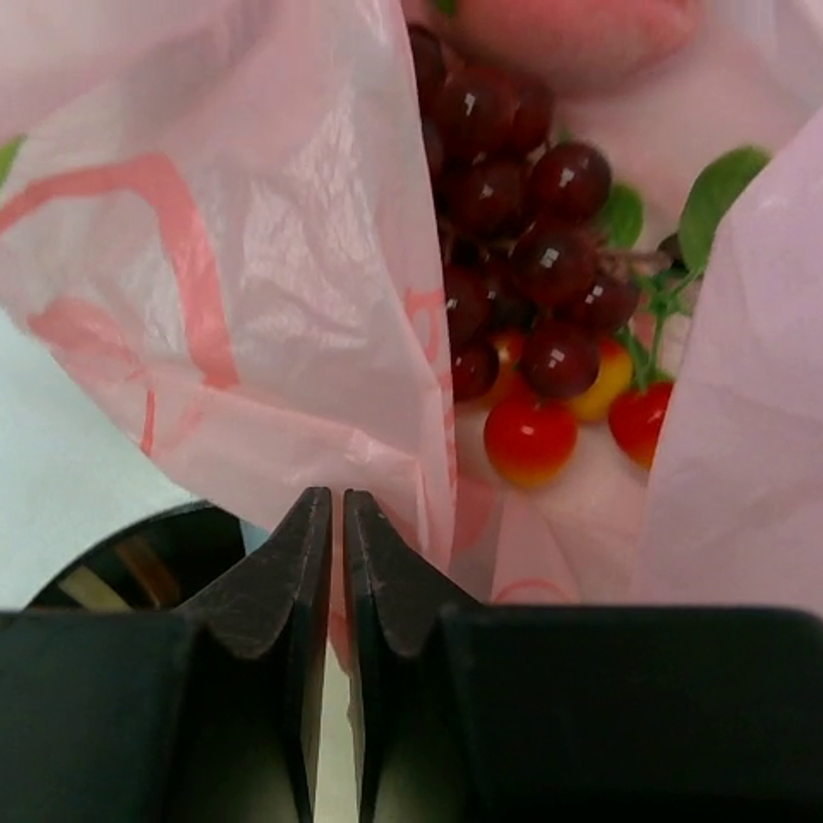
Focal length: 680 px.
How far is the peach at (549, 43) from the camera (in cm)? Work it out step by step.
True span ~ 5.7 cm
Edge pixels: (465, 43), (684, 43)
Span in pixels = 684 - 465 = 219 px
Depth = focal length * true span / span in pixels = 680 * 5.7 / 219 = 17.7 cm
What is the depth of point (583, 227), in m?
0.170
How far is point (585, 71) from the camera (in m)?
0.176
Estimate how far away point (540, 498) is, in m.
0.199
